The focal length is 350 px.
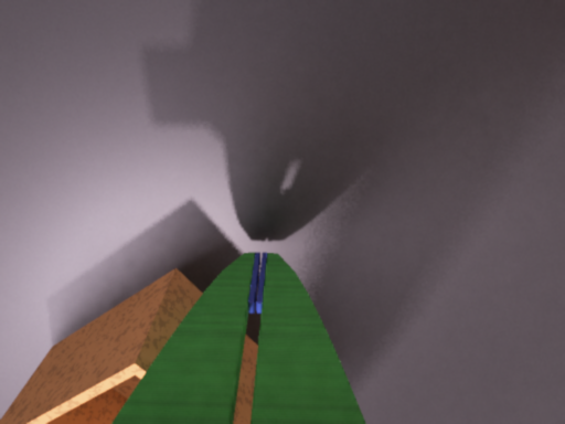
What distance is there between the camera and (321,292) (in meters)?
0.170

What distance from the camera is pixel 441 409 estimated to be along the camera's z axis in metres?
0.213

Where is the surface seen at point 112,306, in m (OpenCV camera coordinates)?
(-0.084, 0.046, 0.174)

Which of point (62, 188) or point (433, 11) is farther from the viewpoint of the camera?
point (62, 188)

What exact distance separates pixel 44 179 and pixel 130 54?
0.063m

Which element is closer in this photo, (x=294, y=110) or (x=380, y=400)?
(x=294, y=110)

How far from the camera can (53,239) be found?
156 millimetres

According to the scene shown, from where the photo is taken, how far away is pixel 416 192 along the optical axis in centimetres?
14.5

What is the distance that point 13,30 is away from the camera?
0.384 ft

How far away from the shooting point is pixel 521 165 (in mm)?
139

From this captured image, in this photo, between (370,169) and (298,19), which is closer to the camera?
(298,19)

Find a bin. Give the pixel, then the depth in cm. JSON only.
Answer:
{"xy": [116, 360], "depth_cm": 12.8}

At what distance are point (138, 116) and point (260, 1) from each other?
5.9 centimetres

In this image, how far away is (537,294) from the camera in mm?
170

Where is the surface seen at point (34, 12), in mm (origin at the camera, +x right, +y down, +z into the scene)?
(-80, -64, 115)

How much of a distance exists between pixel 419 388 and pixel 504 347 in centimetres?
5.1

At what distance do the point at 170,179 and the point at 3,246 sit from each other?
0.280 feet

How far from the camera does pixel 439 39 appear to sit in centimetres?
11.8
